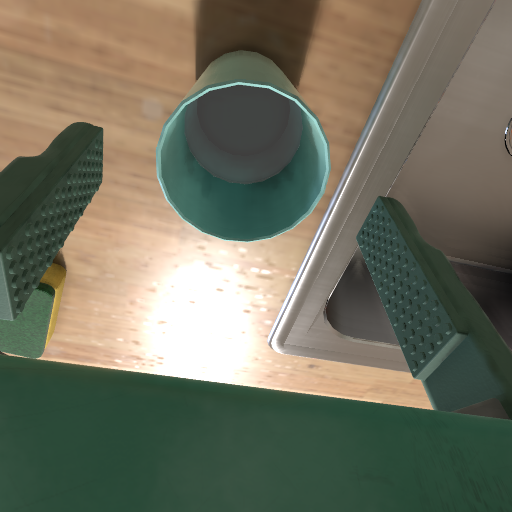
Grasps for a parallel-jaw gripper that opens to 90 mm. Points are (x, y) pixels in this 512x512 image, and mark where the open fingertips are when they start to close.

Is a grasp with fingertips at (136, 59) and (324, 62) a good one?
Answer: No

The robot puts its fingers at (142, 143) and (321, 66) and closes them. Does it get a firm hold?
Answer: Yes

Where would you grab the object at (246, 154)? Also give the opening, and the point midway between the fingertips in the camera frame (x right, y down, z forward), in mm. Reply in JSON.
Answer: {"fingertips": [[166, 110], [319, 112]], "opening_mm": 90, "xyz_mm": [-7, -86, 219]}

